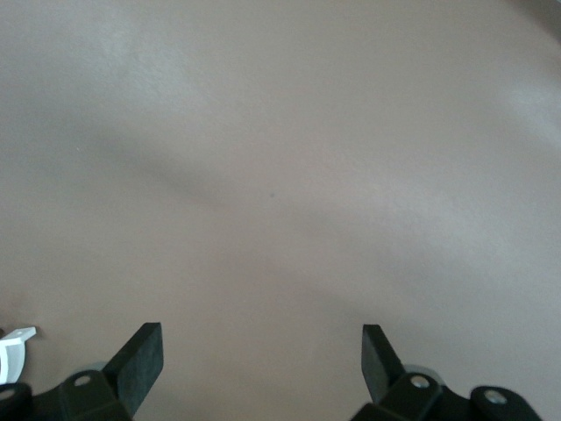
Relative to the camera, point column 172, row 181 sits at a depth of 356 mm.
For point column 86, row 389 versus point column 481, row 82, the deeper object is point column 481, row 82.
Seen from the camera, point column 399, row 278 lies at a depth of 383 mm.
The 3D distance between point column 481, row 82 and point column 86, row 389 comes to 408 mm.
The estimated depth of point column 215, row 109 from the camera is 344 mm.
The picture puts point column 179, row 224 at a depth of 364 mm.
